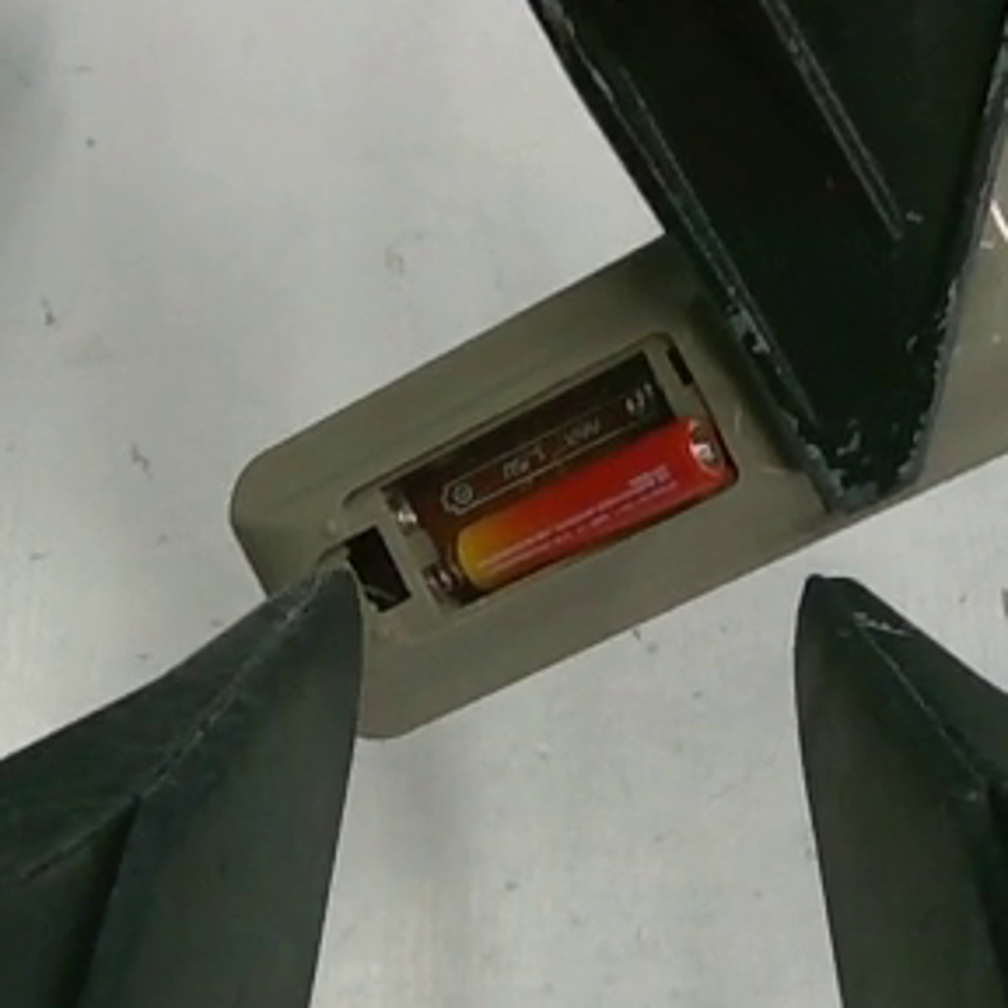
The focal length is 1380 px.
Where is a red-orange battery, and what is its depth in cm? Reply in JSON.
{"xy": [673, 463], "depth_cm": 18.8}
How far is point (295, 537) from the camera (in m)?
0.20
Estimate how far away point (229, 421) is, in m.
0.41
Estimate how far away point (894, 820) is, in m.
0.11
